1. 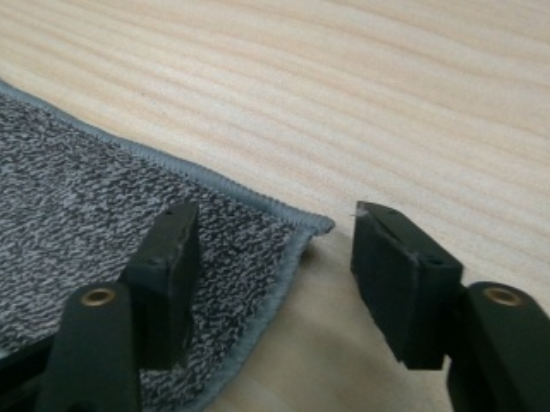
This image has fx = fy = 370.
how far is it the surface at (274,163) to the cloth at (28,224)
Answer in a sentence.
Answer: I get 7.6 cm.
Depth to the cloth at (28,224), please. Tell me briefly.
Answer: Close to 9.9 cm.
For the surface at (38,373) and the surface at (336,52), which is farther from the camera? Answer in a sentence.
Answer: The surface at (336,52) is the more distant one.
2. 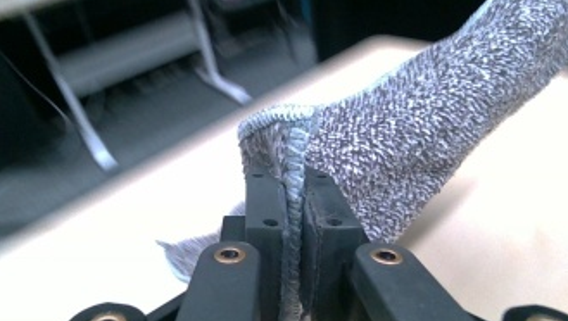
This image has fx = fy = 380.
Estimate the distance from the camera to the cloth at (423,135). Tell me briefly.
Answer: Somewhere near 14.2 cm.
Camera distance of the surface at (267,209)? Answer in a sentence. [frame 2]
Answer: It's about 8.6 cm away.
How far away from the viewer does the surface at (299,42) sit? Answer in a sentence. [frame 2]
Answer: The camera is 252.1 cm from the surface at (299,42).
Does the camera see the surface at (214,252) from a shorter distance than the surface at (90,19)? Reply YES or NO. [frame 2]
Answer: YES
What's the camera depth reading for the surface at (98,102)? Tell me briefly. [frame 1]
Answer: Roughly 13.5 cm from the viewpoint.
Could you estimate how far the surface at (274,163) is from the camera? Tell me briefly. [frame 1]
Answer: Close to 12.5 cm.
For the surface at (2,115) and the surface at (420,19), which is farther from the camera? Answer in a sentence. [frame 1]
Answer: The surface at (420,19) is the more distant one.
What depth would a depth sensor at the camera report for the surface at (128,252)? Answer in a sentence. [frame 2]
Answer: I'd estimate 34.4 cm.
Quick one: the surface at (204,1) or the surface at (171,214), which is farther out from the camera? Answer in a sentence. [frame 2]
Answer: The surface at (204,1) is deeper.
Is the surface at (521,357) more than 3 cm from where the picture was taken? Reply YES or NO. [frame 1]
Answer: YES
